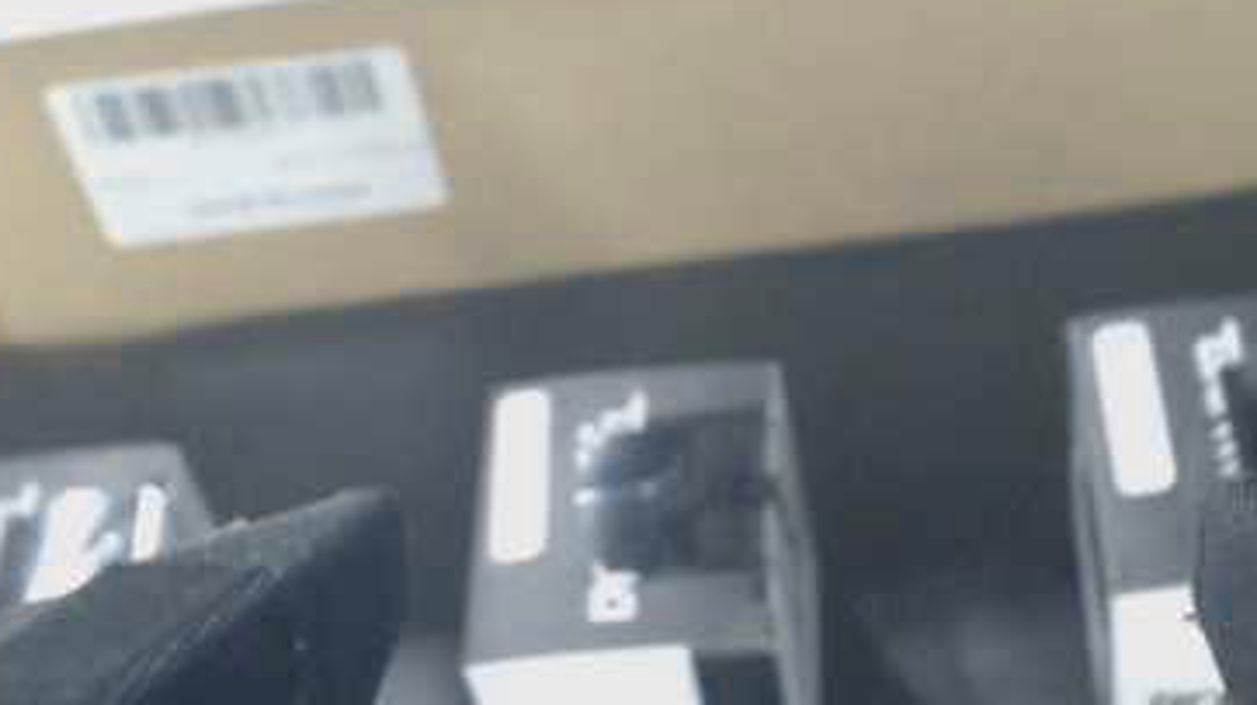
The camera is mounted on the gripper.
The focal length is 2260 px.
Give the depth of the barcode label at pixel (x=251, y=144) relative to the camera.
44.0 cm
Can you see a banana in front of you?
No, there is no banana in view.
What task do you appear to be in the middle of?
I seem to be handling or sorting small dark boxes with white markings.
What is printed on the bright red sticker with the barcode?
The barcode sticker is white, not red.
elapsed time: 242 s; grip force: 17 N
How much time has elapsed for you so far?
So far, 242 s have elapsed.
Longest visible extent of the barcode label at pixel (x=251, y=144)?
7.2 cm
